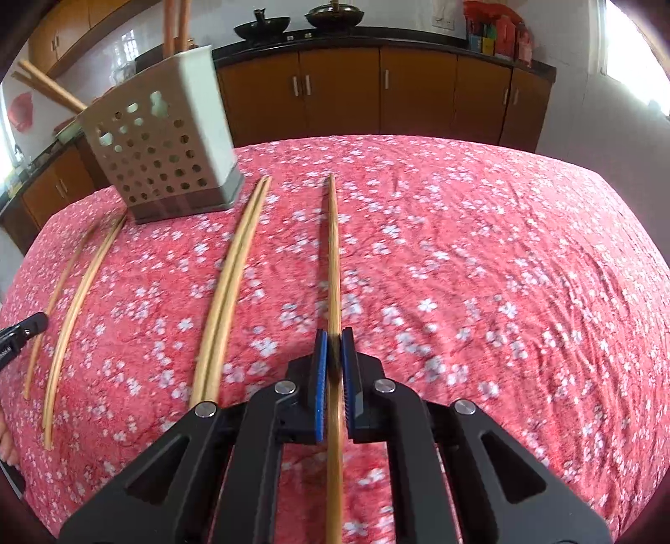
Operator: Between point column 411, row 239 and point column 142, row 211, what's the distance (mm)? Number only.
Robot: 254
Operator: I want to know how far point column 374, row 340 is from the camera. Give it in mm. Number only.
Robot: 129
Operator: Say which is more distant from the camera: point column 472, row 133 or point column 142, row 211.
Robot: point column 472, row 133
